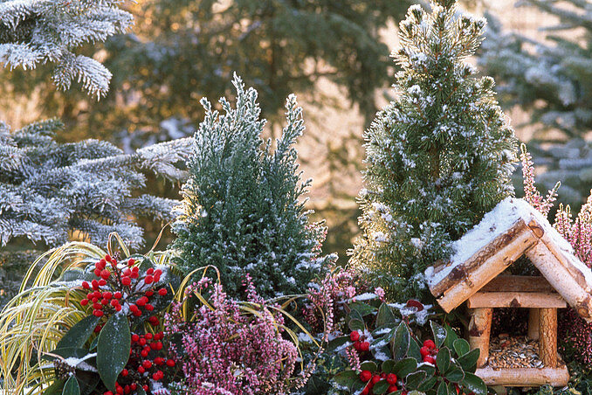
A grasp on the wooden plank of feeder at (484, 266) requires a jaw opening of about five centimetres.
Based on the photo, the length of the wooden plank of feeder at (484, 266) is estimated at seventeen centimetres.
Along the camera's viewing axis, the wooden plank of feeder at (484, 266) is one hundred ninety-four centimetres out.
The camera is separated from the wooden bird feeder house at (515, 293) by one hundred ninety-nine centimetres.
